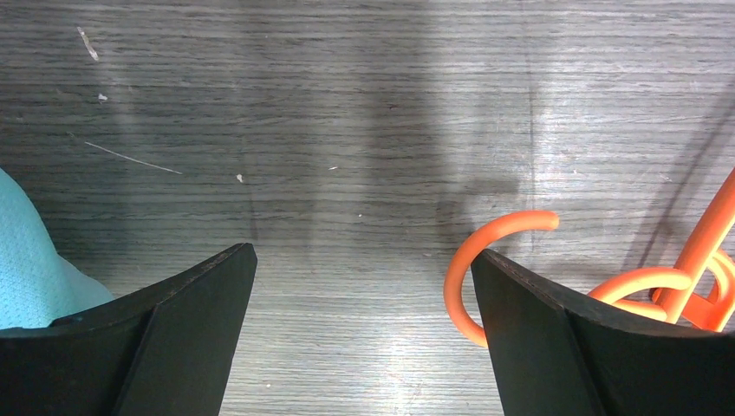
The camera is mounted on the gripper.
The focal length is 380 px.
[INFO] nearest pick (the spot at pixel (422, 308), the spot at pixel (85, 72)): The spot at pixel (85, 72)
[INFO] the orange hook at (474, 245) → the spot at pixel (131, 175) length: 0.136 meters
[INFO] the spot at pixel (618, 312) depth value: 0.082 meters
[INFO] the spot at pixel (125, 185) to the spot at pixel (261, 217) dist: 0.055 meters
